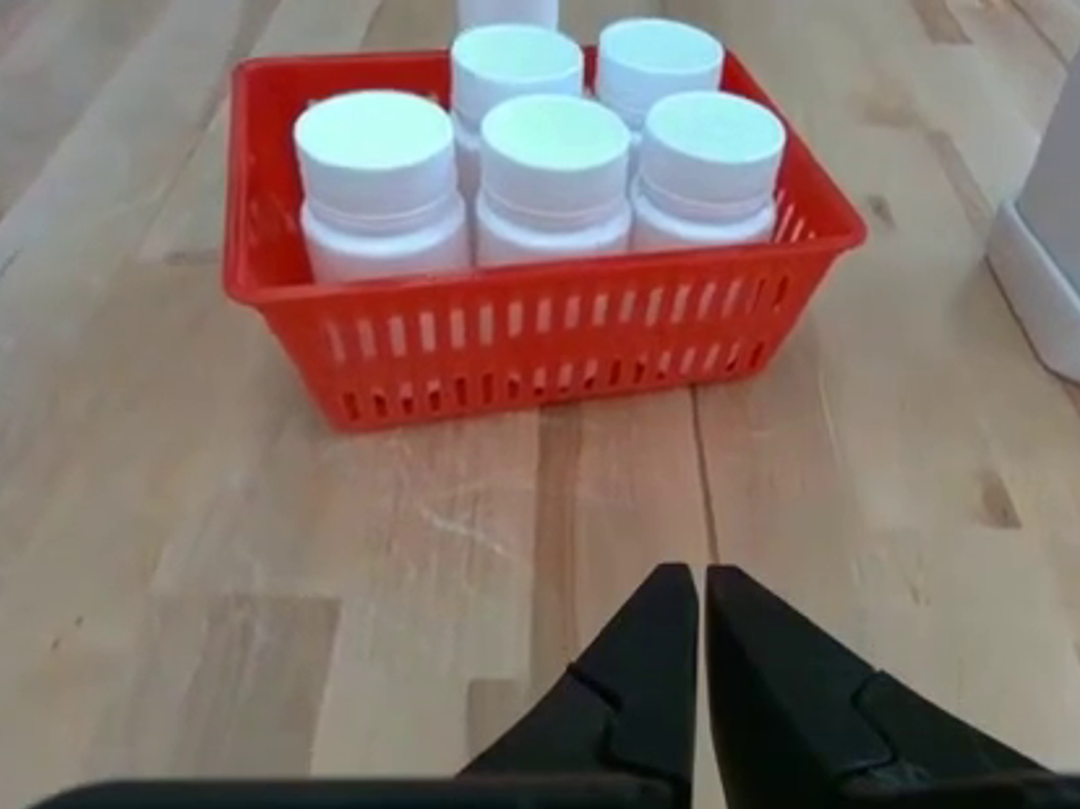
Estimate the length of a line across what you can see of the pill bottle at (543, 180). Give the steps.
Physical span ≈ 3.4 cm
Opposite edges: (483, 180), (627, 180)
Apparent span = 627 - 483 = 144 px
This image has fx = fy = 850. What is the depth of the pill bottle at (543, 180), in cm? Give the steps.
Depth = focal length × physical span / apparent span = 850 × 3.4 / 144 = 20.1 cm
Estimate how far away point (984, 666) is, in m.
0.20
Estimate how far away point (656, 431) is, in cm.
24.3
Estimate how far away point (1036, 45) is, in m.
0.45
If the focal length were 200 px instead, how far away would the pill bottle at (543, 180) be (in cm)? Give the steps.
Depth = focal length × physical span / apparent span = 200 × 3.4 / 144 = 4.7 cm
